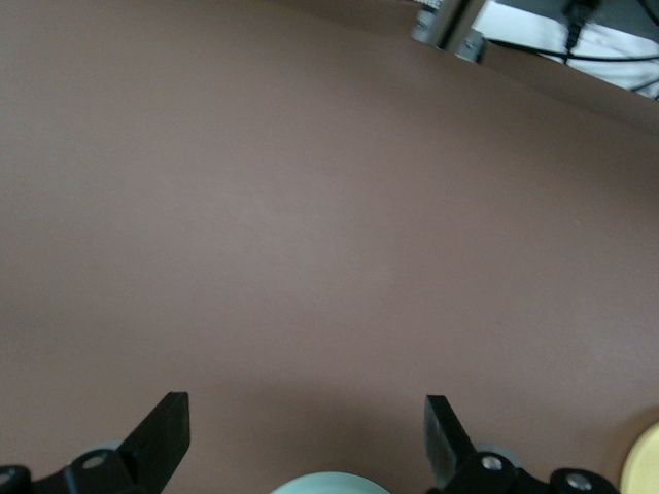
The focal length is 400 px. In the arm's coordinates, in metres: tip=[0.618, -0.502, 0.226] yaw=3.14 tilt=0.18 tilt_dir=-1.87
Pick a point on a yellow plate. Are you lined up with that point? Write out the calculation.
Yellow plate: pixel (639, 479)
Going straight down, the gripper lands at: (310, 334)
Offset right in the image ≈ 0.321 m
Offset up in the image ≈ -0.147 m
Image right, in the arm's axes = (cos(yaw), sin(yaw)) = (cos(3.14), sin(3.14)) = (-1.000, 0.002)
Image up, in the arm's axes = (-sin(yaw), cos(yaw)) = (-0.002, -1.000)
Move = offset right × image right + offset up × image up = 0.321 × (-1.000, 0.002) + (-0.147) × (-0.002, -1.000) = (-0.321, 0.148) m
Goal = tip + move = (0.618, -0.502) + (-0.321, 0.148) = (0.297, -0.354) m
Distance to move = √((-0.321)² + 0.148²) = 0.353 m
Lined up (within 0.02 m)? 0.353 ≥ 0.02, so no
